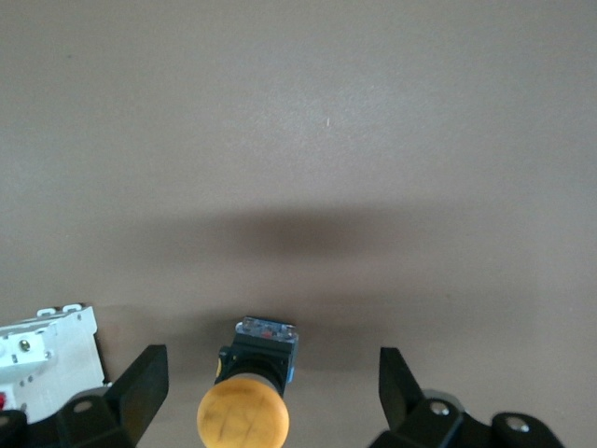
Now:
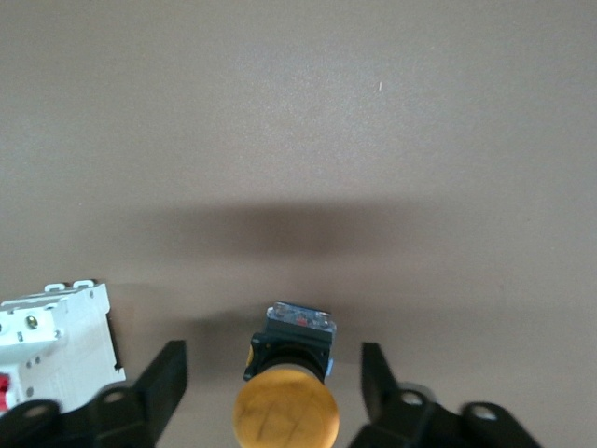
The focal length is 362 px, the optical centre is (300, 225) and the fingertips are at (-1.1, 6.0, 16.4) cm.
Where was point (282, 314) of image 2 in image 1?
[249, 328]
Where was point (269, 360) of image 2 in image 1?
[232, 370]
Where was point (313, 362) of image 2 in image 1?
[271, 371]
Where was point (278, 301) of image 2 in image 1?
[248, 315]
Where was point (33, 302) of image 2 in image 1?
[25, 327]
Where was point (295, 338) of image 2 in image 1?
[258, 350]
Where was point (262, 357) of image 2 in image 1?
[228, 367]
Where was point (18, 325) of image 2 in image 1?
[12, 348]
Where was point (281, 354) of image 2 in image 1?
[243, 365]
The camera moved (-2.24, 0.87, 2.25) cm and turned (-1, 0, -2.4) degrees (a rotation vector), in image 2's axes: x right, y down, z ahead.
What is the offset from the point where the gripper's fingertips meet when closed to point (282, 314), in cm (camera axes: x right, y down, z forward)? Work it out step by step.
Match in image 1: (249, 328)
Lens distortion: small
Corrected for the turn = (249, 328) rotated by (1, 0, 2.4) degrees = (245, 319)
Disparity in x = 245 − 282 = -37 px
Pixels from centre = 245 − 300 = -55 px
Depth = (focal length × move right − pixels from centre × move ahead) ÷ disparity = (362 × (-2.24) − (-55) × 2.25) ÷ (-37) = (-810.88 − (-123.75)) ÷ (-37) = -687.13 ÷ (-37) = 18.6 cm
Right of the camera = (x − centre x) × depth ÷ focal length = (282 − 300) × 18.6 ÷ 362 = -0.9 cm
Down from the camera = (y − centre y) × depth ÷ focal length = (314 − 225) × 18.6 ÷ 362 = 4.6 cm
Offset = (right, down, depth) − fingertips = (-0.9, 4.6, 18.6) − (-1.1, 6.0, 16.4) = (0.2, -1.4, 2.2) cm
Between the fingers? no
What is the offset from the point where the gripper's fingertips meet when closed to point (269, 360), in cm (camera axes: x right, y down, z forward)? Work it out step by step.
Match in image 1: (232, 370)
Lens distortion: small
Corrected for the turn = (232, 370) rotated by (1, 0, 2.4) degrees = (227, 360)
Disparity in x = 227 − 269 = -42 px
Pixels from centre = 227 − 300 = -73 px
Depth = (focal length × move right − pixels from centre × move ahead) ÷ disparity = (362 × (-2.24) − (-73) × 2.25) ÷ (-42) = (-810.88 − (-164.25)) ÷ (-42) = -646.63 ÷ (-42) = 15.4 cm
Right of the camera = (x − centre x) × depth ÷ focal length = (269 − 300) × 15.4 ÷ 362 = -1.3 cm
Down from the camera = (y − centre y) × depth ÷ focal length = (360 − 225) × 15.4 ÷ 362 = 5.7 cm
Offset = (right, down, depth) − fingertips = (-1.3, 5.7, 15.4) − (-1.1, 6.0, 16.4) = (-0.2, -0.3, -1.0) cm
Between the fingers? yes
